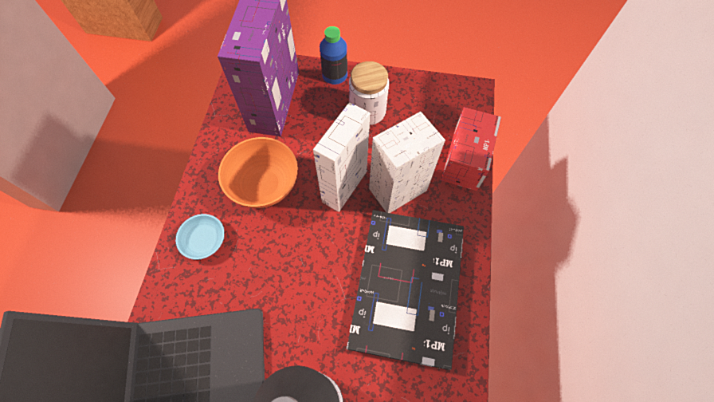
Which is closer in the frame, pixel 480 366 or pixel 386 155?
pixel 386 155

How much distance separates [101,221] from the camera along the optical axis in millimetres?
1672

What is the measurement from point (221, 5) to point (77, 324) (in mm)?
2039

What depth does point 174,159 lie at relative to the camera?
1.795 metres

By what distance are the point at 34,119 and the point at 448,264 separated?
5.284ft

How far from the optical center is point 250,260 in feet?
2.370

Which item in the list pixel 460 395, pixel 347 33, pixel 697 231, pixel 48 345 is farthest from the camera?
pixel 347 33

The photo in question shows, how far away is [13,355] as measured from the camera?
1.645ft

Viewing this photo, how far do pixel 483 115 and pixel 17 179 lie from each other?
63.52 inches

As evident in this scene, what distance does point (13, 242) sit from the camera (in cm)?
163.2

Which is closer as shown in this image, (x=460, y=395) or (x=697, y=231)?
(x=697, y=231)

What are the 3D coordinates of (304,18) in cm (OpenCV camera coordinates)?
(-27.6, -94.9, 215.1)

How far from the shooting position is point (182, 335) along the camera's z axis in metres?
0.657

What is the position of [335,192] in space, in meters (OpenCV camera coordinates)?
(-0.037, -0.014, 0.692)

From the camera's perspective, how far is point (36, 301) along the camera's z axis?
1.536 meters

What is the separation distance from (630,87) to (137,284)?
64.48 inches

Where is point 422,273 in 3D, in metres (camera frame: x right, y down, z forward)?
(0.111, 0.121, 0.695)

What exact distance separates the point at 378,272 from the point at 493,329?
63.2 centimetres

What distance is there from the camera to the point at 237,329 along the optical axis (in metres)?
0.662

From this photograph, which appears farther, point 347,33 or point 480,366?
point 347,33

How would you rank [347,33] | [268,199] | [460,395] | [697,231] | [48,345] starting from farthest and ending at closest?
[347,33], [268,199], [460,395], [48,345], [697,231]

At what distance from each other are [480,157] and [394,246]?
0.711ft

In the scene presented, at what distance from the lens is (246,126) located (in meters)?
0.815
